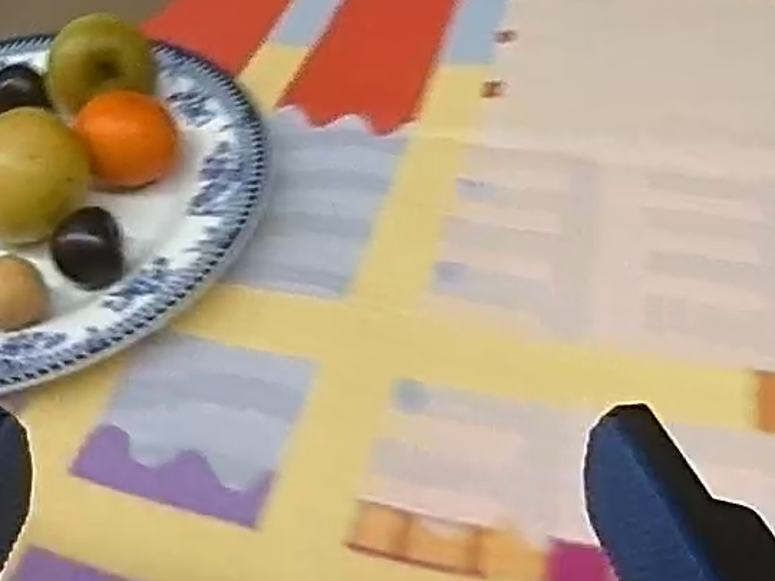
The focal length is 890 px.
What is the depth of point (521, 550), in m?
0.220
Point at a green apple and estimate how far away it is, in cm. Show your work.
Pixel: (98, 60)
Opposite edges: (43, 76), (150, 48)
Apparent span = sqrt((150 - 43)**2 + (76 - 48)**2) = 111 px
True span ~ 4.6 cm
Distance from the camera = focal length * true span / apparent span = 890 * 4.6 / 111 = 36.9 cm
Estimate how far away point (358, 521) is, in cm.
23.1
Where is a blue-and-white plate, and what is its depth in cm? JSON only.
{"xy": [217, 240], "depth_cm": 30.5}
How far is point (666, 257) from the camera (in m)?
0.300
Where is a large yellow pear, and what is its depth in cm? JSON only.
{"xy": [26, 175], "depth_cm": 29.7}
